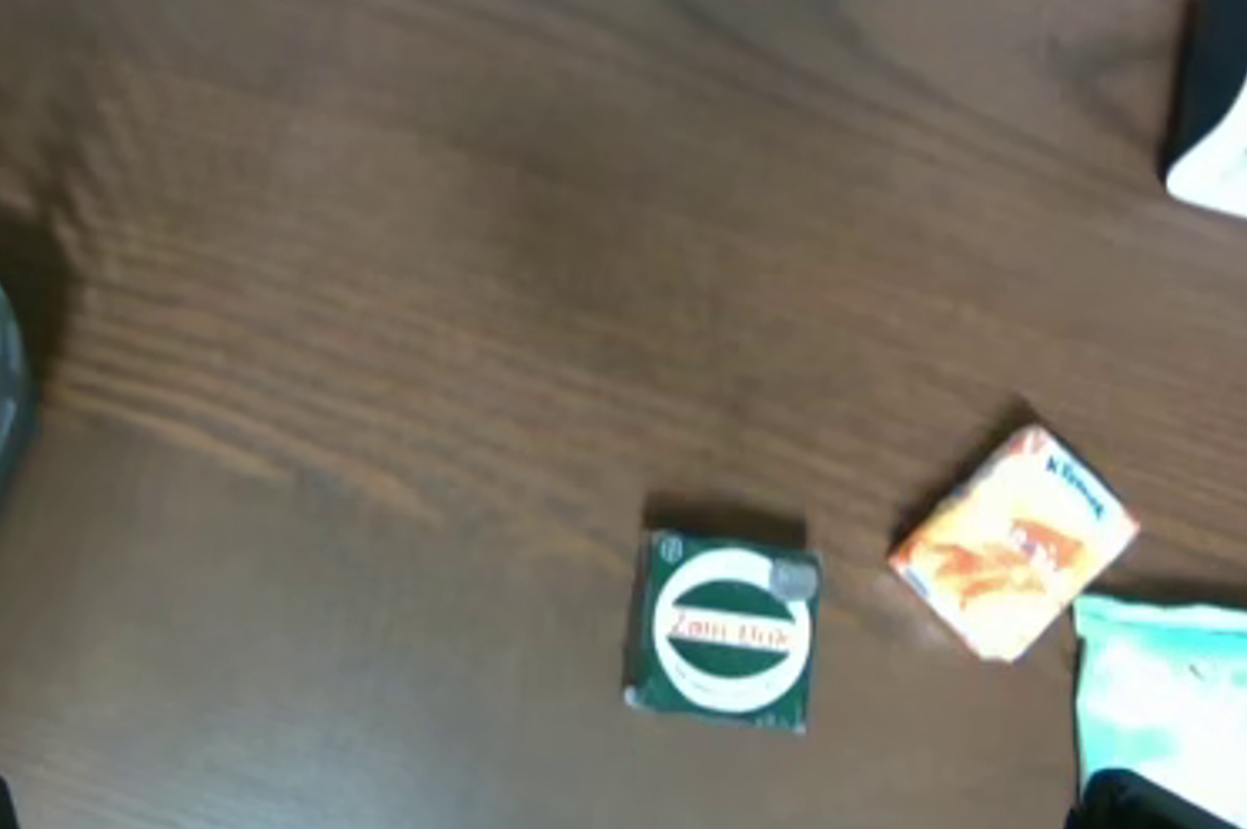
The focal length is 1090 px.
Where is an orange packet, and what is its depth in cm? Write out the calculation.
Position in the image: (1028, 533)
Edge pixels: (942, 618), (1089, 471)
Size in the image = sqrt((1089 - 942)**2 + (618 - 471)**2) = 208 px
True size ~ 7.5 cm
Depth = focal length * true size / size in the image = 1090 * 7.5 / 208 = 39.3 cm
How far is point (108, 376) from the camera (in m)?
0.408
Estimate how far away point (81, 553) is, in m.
0.399
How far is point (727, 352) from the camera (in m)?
0.424
